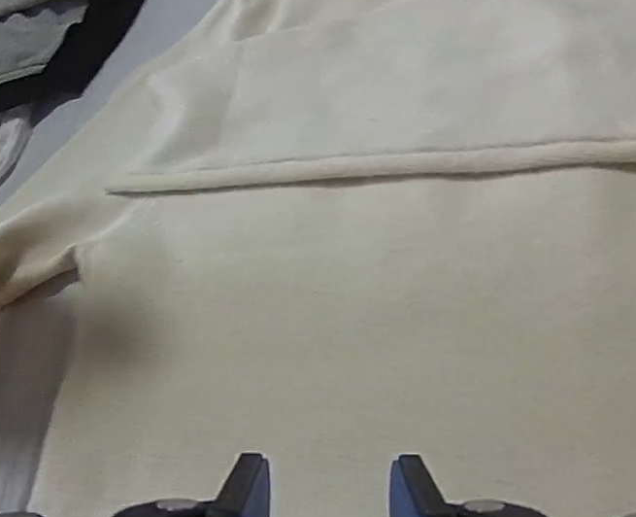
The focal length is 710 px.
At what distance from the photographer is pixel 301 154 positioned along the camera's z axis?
0.30 meters

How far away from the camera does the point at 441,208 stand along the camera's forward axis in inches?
10.06

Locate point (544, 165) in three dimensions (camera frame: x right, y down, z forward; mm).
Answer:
(77, -32, 240)

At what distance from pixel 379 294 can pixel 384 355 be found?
0.92 inches

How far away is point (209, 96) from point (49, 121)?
173 mm

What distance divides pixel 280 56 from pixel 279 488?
21.4 cm

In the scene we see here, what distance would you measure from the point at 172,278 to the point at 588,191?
0.567 ft

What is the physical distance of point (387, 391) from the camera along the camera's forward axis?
0.749 feet

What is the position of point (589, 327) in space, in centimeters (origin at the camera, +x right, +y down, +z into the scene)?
(8.1, 2.0, 20.4)

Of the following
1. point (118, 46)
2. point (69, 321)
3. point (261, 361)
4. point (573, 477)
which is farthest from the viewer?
point (118, 46)

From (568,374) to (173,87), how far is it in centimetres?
25.8

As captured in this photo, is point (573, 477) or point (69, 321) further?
point (69, 321)

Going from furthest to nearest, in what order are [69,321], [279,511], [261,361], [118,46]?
[118,46]
[69,321]
[261,361]
[279,511]

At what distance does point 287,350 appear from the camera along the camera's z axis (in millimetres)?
258

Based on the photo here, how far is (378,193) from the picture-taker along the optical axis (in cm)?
27.4

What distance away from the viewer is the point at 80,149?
1.353 ft

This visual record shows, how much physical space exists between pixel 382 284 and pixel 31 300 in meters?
0.20

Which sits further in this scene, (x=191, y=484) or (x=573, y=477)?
(x=191, y=484)

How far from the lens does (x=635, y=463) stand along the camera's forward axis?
17.8 centimetres

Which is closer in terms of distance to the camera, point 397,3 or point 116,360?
point 116,360

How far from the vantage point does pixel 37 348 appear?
337 mm

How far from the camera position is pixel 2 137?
0.46 m

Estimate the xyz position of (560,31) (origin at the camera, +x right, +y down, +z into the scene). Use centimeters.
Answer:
(9.5, -9.0, 26.6)
